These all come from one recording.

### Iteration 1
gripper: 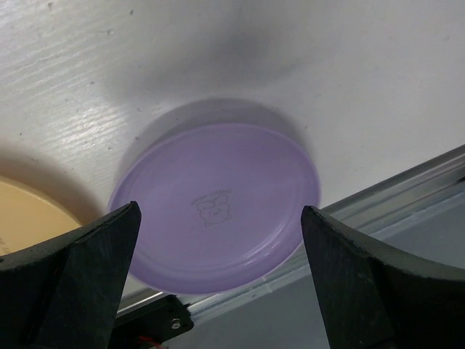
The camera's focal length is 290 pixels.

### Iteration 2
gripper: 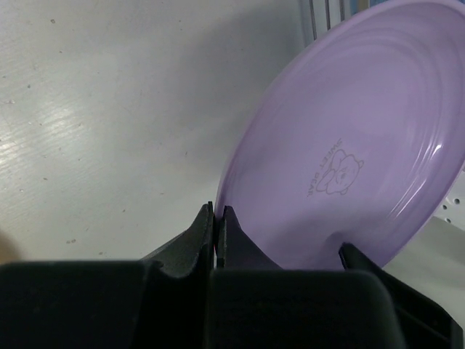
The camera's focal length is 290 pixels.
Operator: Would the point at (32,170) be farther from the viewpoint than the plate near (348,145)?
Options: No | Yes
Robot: Yes
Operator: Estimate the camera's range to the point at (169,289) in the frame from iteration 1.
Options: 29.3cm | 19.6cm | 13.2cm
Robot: 29.3cm
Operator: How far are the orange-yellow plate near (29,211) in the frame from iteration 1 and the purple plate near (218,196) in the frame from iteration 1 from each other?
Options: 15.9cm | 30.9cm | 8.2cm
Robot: 15.9cm
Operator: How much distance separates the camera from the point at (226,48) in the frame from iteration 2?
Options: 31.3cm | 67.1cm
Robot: 31.3cm
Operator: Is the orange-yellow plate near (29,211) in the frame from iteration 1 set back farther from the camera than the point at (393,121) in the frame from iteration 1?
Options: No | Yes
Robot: No
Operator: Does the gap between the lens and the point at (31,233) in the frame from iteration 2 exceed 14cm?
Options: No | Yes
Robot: Yes
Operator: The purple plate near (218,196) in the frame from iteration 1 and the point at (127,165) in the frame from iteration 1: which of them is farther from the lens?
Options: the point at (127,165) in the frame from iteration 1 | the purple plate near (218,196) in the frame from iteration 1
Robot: the purple plate near (218,196) in the frame from iteration 1
